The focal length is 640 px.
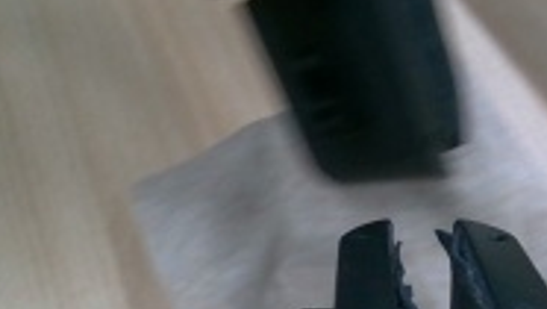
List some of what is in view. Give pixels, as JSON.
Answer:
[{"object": "bag", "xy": [219, 242]}]

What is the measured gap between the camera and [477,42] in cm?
18.8

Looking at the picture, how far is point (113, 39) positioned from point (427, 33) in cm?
11.9

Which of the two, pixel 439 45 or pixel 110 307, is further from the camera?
pixel 110 307

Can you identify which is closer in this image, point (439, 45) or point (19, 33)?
point (439, 45)

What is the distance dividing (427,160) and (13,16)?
153 mm

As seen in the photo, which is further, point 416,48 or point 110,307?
point 110,307

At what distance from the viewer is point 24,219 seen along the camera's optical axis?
169mm

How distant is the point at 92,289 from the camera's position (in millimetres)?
155

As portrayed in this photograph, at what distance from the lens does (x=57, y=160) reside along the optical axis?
0.178 meters

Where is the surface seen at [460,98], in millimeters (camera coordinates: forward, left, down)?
(117, -35, -10)

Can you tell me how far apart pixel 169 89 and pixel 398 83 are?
0.101 meters

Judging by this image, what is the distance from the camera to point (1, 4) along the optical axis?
8.51 inches

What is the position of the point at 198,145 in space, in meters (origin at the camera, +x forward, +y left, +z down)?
(0.176, 0.019, -0.002)

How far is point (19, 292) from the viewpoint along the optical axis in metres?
0.157

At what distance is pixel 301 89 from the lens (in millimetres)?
106

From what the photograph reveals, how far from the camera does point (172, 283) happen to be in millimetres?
151
